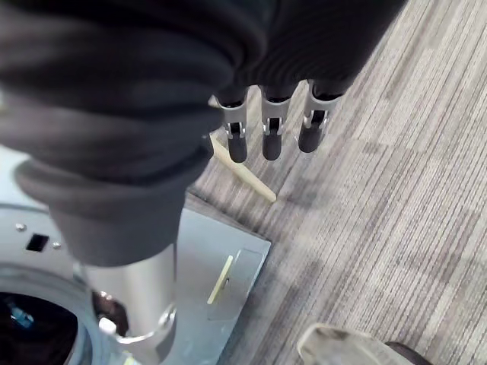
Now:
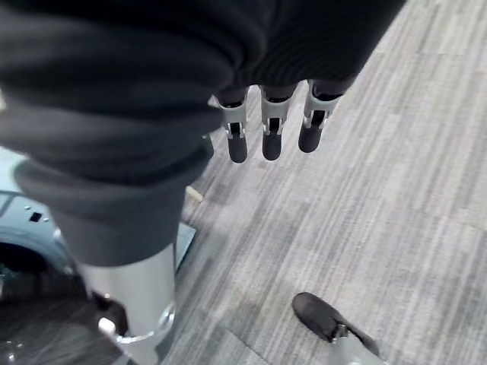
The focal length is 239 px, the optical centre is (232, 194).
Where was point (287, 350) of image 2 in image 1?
out of view
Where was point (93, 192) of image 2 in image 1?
on the gripper
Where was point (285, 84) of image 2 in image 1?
on the gripper
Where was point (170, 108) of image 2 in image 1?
on the gripper
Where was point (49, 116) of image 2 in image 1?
on the gripper
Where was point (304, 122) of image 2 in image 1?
on the gripper
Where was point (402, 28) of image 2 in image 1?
out of view
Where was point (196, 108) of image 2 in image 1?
on the gripper
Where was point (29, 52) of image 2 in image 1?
on the gripper
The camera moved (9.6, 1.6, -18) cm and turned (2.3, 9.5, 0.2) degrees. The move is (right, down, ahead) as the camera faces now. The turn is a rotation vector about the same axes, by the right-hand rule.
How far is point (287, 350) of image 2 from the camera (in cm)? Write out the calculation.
Match in image 1: out of view, so can't triangulate
Estimated depth ≈ 46.5 cm
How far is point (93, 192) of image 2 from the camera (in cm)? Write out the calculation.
Match in image 1: it moves with the camera, so can't triangulate
Estimated depth ≈ 5.5 cm
